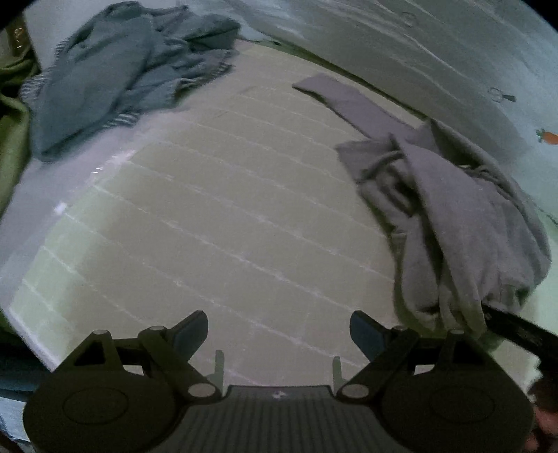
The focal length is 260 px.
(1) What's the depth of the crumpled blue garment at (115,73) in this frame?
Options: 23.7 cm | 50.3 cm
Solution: 23.7 cm
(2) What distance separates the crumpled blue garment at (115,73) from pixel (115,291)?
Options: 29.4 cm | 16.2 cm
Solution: 29.4 cm
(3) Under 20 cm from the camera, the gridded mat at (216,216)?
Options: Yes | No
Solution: No
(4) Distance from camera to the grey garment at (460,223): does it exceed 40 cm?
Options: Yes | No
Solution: No
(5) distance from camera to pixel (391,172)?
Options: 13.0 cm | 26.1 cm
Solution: 26.1 cm
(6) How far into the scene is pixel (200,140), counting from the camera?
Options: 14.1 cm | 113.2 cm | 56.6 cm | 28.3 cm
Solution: 28.3 cm
